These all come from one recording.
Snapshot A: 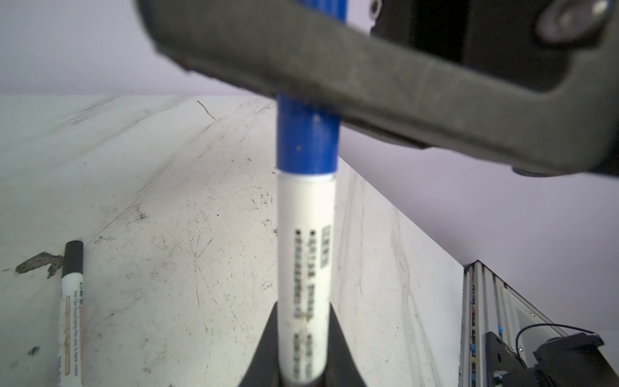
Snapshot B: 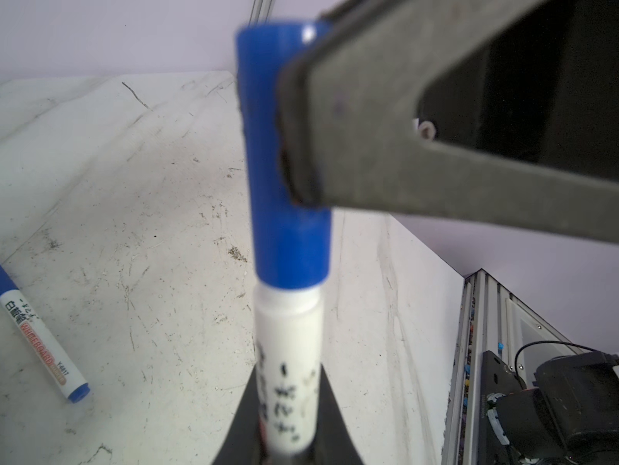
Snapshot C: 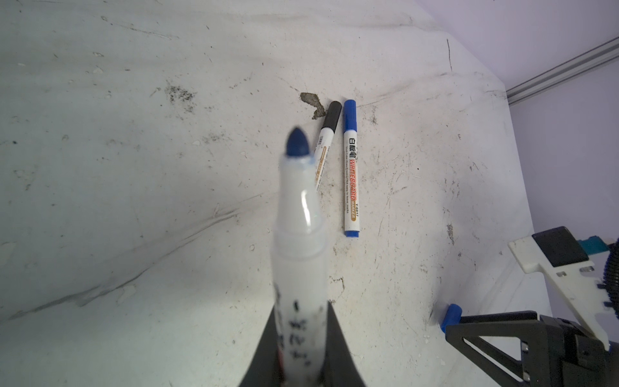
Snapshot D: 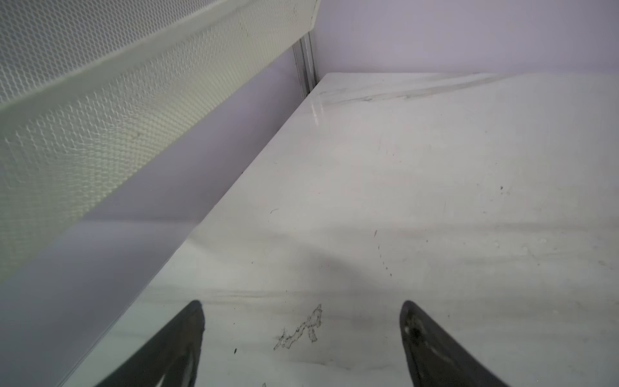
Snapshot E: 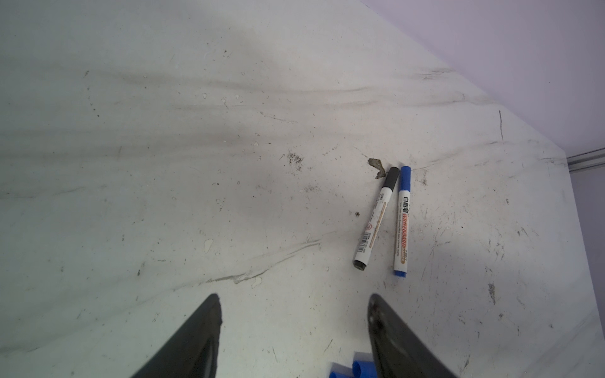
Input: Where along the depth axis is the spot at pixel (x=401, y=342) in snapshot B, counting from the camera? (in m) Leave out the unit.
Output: 0.383
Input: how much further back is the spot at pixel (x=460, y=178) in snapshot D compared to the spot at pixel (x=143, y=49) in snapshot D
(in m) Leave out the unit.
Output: 0.128
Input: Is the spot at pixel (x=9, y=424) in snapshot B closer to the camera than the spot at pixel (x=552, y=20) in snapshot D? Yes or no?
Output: Yes.
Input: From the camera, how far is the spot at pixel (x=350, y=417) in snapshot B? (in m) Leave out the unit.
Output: 0.287
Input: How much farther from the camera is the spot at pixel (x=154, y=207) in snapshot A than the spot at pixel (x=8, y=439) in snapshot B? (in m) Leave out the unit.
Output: 0.127
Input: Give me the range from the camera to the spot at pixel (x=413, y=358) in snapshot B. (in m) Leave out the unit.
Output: 0.377
